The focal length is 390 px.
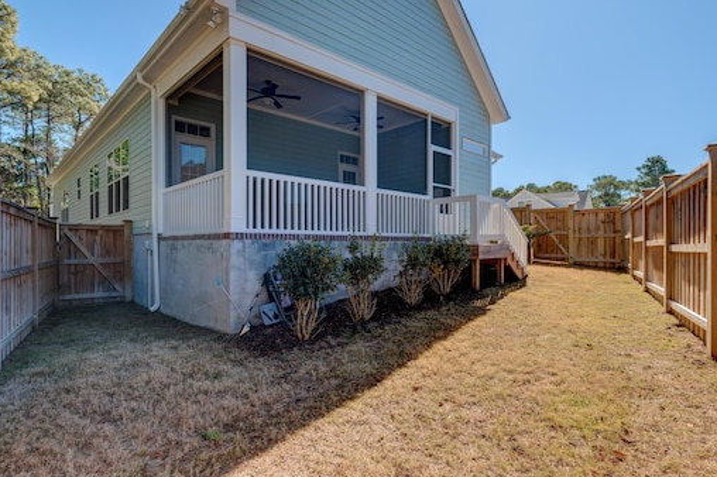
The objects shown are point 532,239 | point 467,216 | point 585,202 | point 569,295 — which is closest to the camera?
point 569,295

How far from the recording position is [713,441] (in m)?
2.62

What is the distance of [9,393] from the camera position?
132 inches

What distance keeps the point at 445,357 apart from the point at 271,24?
5.48 m

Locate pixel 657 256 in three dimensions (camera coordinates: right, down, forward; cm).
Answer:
(502, 31, 689)

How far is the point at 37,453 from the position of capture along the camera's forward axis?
239 cm

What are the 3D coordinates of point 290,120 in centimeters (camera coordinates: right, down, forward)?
(-180, -304, 999)

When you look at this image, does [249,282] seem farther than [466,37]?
No

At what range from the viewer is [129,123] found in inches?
364

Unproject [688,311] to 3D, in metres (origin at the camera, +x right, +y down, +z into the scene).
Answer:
(3.81, 0.85, 4.73)

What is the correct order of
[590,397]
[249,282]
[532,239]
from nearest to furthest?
1. [590,397]
2. [249,282]
3. [532,239]

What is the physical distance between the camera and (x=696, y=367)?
375 centimetres

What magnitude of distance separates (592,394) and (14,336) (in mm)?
6515

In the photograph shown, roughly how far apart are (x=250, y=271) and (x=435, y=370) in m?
2.97

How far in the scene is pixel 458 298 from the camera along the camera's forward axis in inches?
272

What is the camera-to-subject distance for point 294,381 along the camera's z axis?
150 inches

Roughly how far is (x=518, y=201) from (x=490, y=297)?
37.2 meters

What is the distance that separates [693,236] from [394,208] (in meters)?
4.50

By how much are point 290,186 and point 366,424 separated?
412cm

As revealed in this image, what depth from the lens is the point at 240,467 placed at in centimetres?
235

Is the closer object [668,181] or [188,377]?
[188,377]

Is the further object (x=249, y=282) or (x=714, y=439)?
(x=249, y=282)

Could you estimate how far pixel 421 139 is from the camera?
32.6ft
